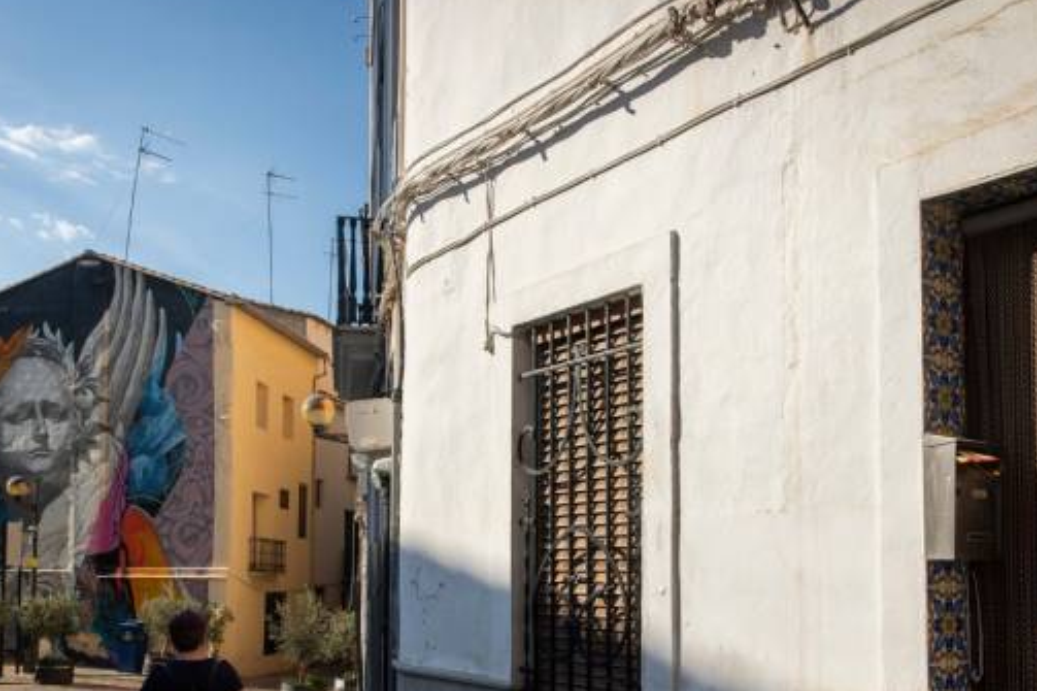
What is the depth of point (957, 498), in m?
3.55
